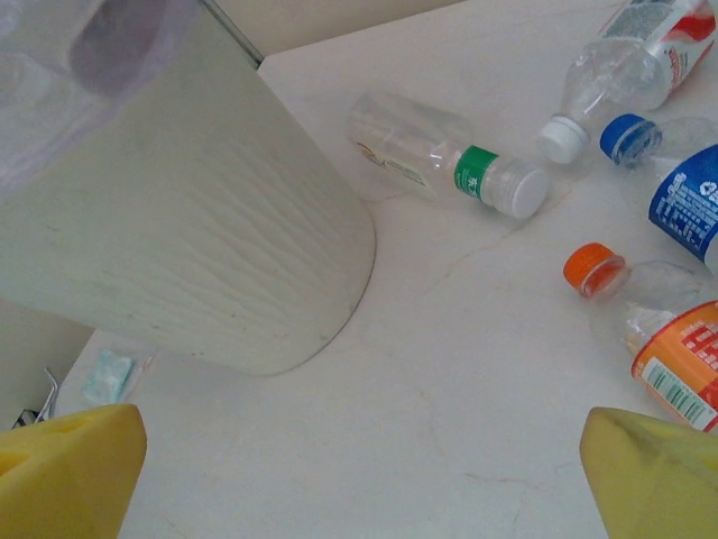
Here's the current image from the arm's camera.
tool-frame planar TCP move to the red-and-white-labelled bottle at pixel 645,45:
Right: 182mm, up: 75mm.
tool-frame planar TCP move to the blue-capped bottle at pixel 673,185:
Right: 169mm, up: 6mm.
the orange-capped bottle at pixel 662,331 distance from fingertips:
180mm.
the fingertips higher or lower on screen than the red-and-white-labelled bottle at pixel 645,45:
Lower.
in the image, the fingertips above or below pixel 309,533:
Above.
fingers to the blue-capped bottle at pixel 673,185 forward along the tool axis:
165mm.
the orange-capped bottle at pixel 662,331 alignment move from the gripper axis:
Right: 141mm, down: 46mm.
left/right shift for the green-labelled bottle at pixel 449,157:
Right: 69mm.
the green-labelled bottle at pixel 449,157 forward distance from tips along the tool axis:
284mm.
